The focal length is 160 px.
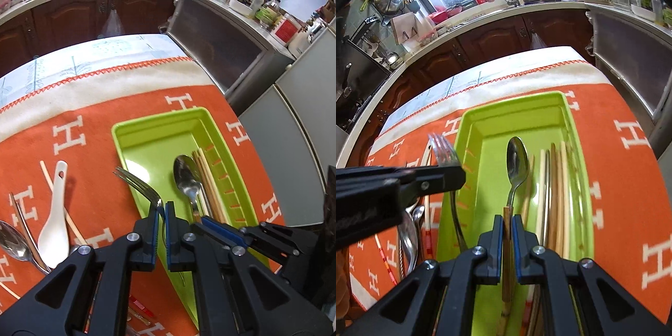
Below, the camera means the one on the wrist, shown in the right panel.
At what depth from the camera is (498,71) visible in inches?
12.22

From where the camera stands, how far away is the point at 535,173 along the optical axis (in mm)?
162

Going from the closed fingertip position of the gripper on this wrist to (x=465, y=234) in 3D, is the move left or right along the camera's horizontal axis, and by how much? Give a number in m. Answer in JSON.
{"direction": "left", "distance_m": 0.042}

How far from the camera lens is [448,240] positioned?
0.123 meters

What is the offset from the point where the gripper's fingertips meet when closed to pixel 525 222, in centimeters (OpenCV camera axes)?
(1.7, 0.6, 1.4)

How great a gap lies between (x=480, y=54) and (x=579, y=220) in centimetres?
93.6

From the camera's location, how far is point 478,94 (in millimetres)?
274

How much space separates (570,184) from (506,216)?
6.9 cm

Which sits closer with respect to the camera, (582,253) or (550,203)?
(582,253)

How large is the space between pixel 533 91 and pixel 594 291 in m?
0.254

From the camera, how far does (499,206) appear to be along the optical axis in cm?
16.0

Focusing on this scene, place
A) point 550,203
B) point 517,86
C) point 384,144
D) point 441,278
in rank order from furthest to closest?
point 384,144 > point 517,86 > point 550,203 > point 441,278

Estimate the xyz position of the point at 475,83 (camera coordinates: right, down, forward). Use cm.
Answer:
(-6.6, -19.1, 31.8)

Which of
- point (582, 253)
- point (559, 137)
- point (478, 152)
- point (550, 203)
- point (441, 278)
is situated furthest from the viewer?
point (478, 152)

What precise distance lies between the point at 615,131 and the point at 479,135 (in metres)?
0.173

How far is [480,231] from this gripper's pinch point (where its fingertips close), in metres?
0.042

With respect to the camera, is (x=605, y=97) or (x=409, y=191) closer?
(x=409, y=191)

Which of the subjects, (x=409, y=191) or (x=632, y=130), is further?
(x=632, y=130)

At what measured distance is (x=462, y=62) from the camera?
2.457 feet

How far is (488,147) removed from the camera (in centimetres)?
20.1

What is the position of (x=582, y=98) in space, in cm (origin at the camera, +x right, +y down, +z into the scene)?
(11.2, -10.2, 19.2)

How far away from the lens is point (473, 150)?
0.183 metres

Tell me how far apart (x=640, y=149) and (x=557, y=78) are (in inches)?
6.90

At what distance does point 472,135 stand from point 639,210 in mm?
203

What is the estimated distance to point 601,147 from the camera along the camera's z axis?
152mm

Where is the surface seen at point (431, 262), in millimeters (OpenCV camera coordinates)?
(-37, 47, 64)

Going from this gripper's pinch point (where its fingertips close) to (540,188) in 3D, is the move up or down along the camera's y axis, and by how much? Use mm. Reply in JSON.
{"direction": "up", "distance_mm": 25}
